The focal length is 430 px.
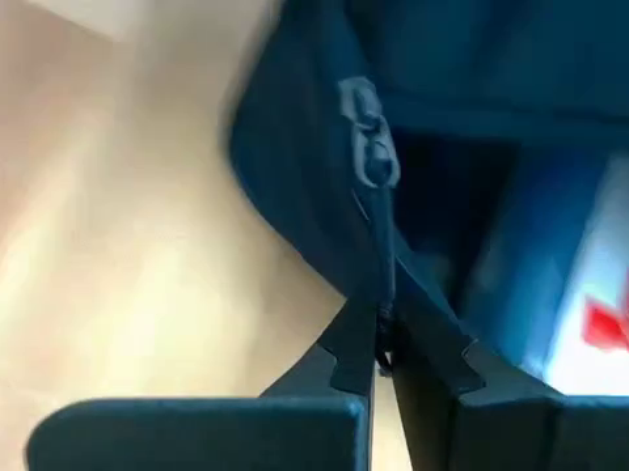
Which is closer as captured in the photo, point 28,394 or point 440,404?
point 440,404

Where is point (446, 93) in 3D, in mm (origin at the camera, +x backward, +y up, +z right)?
(-131, 45, 42)

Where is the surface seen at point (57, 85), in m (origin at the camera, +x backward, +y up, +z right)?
(-0.172, 0.059, -0.100)

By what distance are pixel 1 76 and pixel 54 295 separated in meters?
0.087

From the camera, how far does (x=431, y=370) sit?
0.218 feet

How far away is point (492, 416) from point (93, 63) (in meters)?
0.194

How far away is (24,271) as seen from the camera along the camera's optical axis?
0.151 m

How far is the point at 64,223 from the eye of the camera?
0.522 ft

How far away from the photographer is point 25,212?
0.513 ft

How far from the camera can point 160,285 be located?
6.39 inches

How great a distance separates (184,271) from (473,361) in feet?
0.412

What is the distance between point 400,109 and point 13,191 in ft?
0.453

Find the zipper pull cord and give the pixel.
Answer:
[381, 249]

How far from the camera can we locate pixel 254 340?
166mm

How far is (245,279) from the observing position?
0.172m

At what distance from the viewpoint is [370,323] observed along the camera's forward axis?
0.268 feet

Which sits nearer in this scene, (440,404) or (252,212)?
(440,404)

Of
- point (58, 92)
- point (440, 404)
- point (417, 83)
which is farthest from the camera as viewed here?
point (58, 92)
